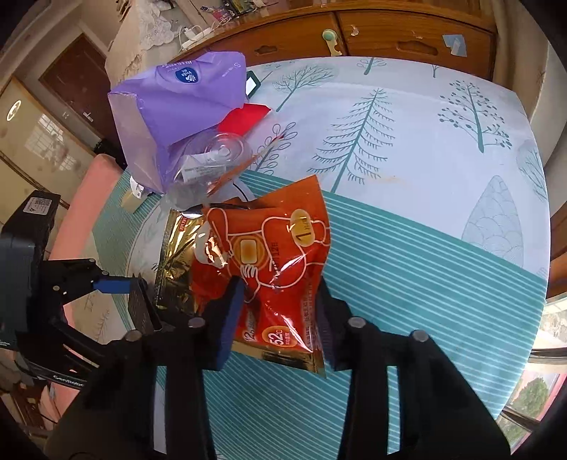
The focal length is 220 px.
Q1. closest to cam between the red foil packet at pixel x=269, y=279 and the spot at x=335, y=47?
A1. the red foil packet at pixel x=269, y=279

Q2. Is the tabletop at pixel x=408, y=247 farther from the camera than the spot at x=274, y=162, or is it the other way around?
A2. the spot at x=274, y=162

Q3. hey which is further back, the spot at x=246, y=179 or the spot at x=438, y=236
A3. the spot at x=246, y=179

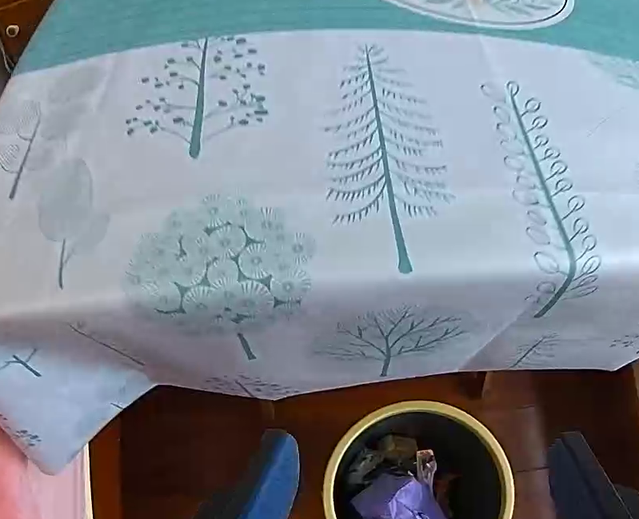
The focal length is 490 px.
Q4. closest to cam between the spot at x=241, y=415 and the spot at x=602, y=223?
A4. the spot at x=602, y=223

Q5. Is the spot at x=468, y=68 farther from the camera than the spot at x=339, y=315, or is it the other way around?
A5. the spot at x=468, y=68

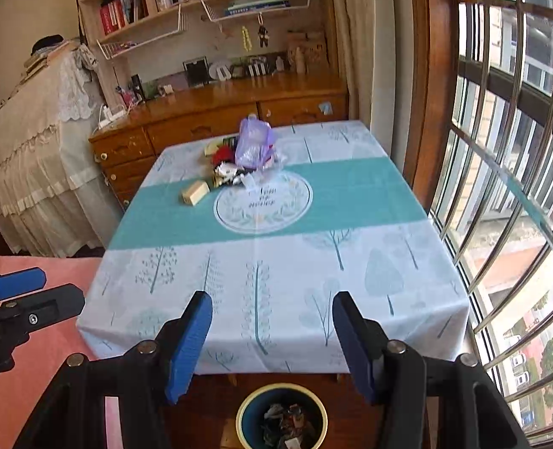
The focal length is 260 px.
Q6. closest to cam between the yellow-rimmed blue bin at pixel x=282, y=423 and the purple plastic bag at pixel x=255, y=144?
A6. the purple plastic bag

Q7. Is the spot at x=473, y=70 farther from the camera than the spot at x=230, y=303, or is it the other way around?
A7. the spot at x=473, y=70

